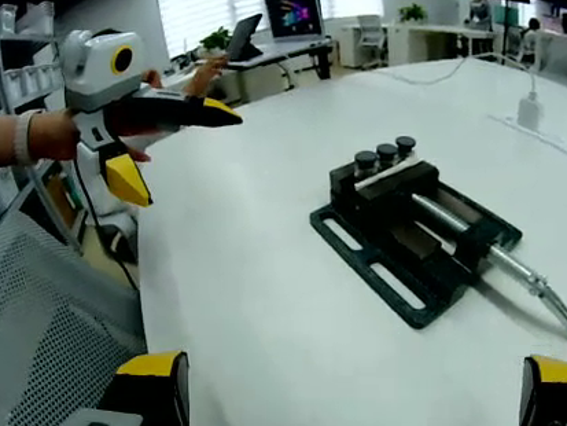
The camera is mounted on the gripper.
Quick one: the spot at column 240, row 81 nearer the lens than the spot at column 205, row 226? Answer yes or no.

No

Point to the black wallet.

I don't see a black wallet.

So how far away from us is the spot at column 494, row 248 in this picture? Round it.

About 15 centimetres from the camera.

